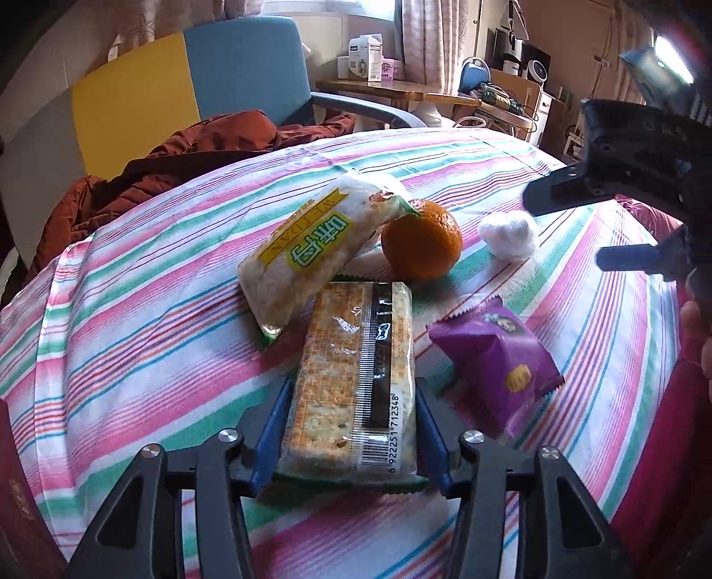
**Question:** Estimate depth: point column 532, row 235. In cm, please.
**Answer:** I'd estimate 15.5 cm.

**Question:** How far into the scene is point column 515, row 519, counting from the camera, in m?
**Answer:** 0.080 m, roughly.

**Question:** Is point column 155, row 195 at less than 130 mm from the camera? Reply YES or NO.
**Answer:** NO.

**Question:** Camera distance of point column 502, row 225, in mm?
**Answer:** 156 mm, roughly.

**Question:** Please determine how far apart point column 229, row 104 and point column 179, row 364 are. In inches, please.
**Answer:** ~32.3 in

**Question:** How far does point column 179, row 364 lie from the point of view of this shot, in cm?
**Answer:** Somewhere near 12.7 cm.

